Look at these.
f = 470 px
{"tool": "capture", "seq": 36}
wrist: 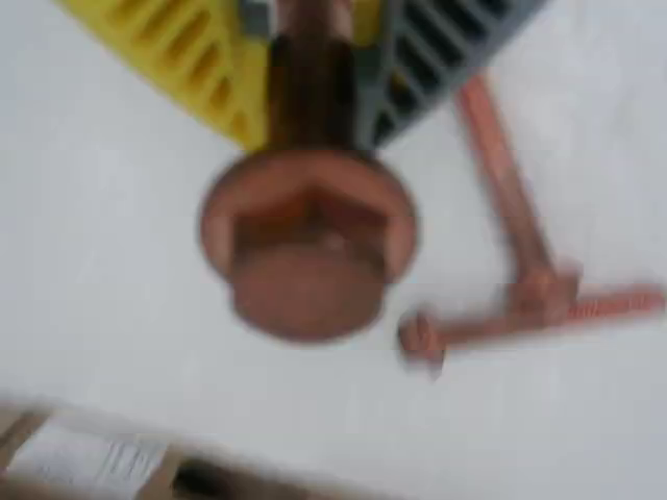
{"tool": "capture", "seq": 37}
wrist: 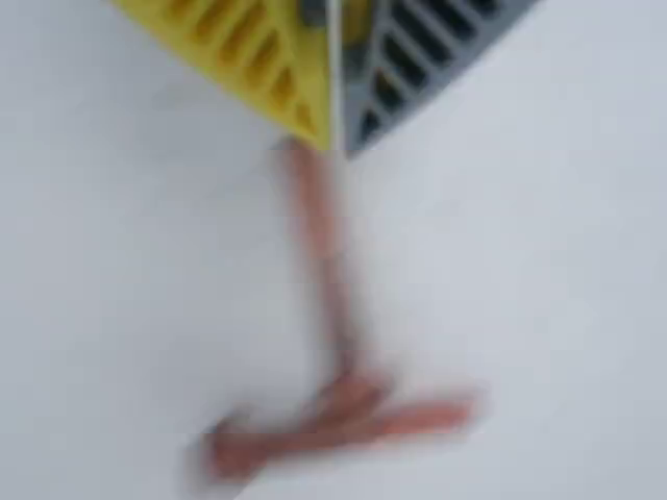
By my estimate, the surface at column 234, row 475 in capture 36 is 23 cm from the camera.
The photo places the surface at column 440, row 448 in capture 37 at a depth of 20 cm.
